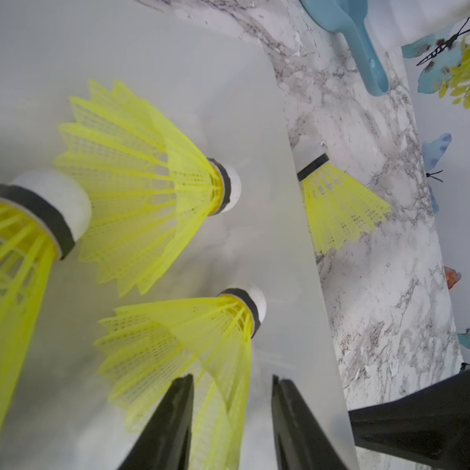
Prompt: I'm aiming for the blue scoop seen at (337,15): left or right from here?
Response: right

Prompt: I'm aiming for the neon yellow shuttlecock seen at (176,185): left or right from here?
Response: left

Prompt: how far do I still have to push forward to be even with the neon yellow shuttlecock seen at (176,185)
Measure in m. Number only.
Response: 0.031

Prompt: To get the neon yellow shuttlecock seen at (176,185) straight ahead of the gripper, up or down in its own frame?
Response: up

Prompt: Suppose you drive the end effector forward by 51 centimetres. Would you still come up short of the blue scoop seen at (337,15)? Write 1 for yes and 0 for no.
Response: 0

